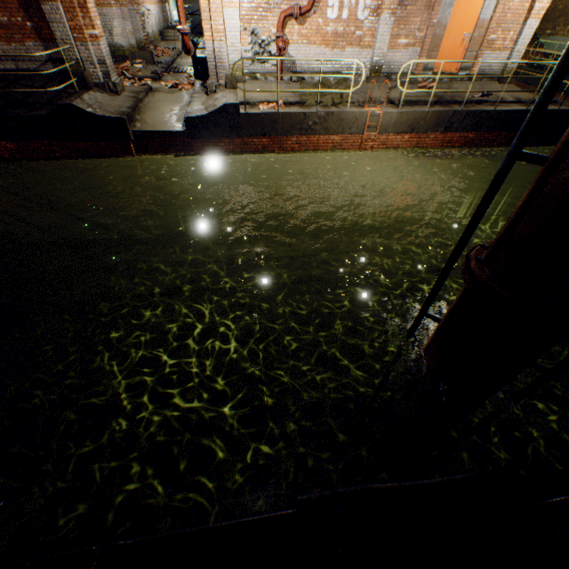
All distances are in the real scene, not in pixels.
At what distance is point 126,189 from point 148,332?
4960 millimetres

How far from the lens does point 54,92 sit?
29.3 ft

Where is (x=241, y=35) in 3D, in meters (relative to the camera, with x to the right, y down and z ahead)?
(-1.39, -8.03, 9.16)

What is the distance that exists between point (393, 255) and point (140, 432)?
34.9 feet

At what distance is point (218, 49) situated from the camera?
924 centimetres

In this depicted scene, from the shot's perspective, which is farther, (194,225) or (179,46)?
(179,46)

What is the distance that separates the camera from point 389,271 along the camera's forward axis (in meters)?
11.4

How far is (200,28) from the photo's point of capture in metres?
30.7

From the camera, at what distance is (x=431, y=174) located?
11.2 m

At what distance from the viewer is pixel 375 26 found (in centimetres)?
950

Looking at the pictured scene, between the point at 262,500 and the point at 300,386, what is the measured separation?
9.58ft

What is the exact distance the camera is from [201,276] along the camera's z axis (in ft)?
35.3

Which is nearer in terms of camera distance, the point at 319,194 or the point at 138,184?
the point at 138,184

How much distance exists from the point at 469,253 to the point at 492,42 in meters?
12.3

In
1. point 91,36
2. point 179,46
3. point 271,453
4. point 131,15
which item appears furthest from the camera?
point 179,46

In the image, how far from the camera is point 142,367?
8414mm

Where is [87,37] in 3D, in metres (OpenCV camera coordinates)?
(-5.98, -7.49, 8.64)

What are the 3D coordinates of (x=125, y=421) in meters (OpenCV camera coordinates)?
(-4.03, 3.49, 7.23)

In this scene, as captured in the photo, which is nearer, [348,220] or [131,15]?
[348,220]

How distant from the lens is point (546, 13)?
58.3ft

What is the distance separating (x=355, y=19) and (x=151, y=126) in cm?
748

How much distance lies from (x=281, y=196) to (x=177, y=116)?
428 cm

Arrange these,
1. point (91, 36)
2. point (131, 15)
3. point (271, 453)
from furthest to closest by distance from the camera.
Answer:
1. point (131, 15)
2. point (91, 36)
3. point (271, 453)
